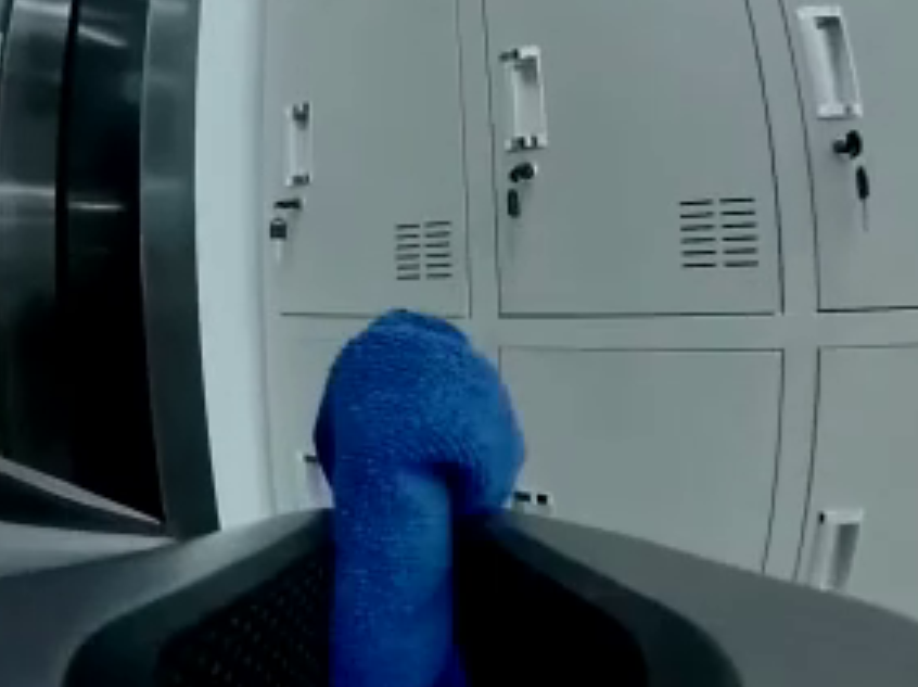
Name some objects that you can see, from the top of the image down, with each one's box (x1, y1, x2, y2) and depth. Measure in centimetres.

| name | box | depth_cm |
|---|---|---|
| gray metal locker | [267, 322, 365, 511] | 61.0 |
| gray metal locker | [501, 348, 781, 570] | 40.5 |

